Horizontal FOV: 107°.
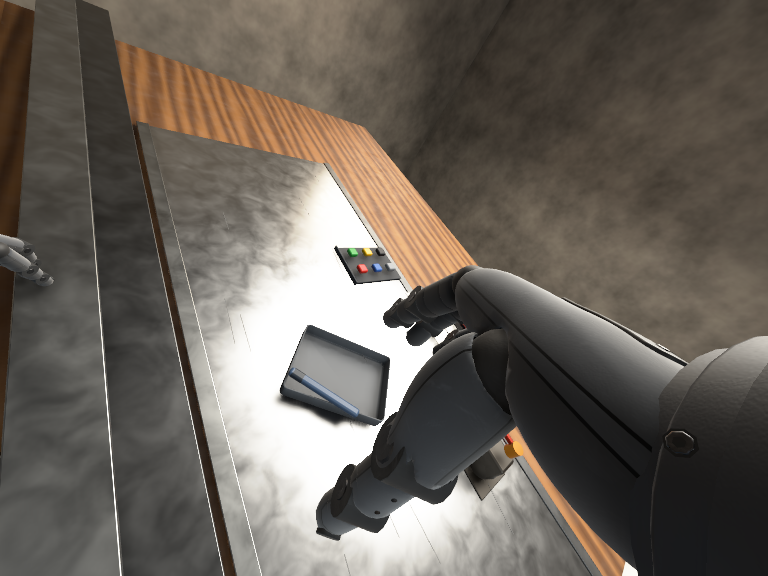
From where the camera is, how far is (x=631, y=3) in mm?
1881

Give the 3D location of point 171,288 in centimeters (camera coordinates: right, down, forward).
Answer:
(-44.0, 0.1, 59.5)

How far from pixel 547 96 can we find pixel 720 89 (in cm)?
97.5

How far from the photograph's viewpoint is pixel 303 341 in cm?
65.6

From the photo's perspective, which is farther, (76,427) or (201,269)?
(201,269)

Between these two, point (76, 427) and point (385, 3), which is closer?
point (76, 427)

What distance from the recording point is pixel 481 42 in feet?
8.533

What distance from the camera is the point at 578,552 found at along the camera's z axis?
2.140ft

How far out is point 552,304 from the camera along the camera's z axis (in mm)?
81

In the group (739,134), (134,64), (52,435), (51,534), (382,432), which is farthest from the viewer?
(739,134)

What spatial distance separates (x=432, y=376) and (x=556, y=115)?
289.4cm

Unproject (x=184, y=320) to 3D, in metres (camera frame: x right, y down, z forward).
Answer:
(-0.386, 0.063, 0.556)

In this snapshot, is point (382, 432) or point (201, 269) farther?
point (201, 269)

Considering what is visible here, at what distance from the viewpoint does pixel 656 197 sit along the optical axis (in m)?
1.882

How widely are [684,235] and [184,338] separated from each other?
2.627 meters

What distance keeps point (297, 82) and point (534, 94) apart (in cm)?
189.0

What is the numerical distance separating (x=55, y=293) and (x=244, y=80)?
86.47 inches

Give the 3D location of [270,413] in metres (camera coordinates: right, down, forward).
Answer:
(-0.210, 0.232, 0.531)

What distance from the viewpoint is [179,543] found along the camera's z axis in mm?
317

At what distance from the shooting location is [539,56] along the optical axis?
229.9cm

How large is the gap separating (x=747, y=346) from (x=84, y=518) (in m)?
0.485

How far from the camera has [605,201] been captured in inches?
81.87

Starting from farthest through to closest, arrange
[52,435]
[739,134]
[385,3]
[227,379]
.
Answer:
[385,3] > [739,134] > [227,379] > [52,435]
